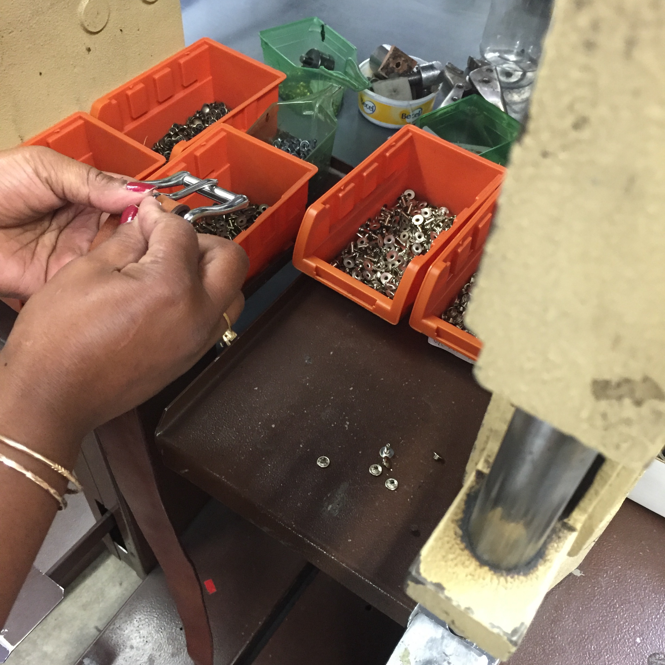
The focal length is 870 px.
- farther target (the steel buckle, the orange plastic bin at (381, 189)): the orange plastic bin
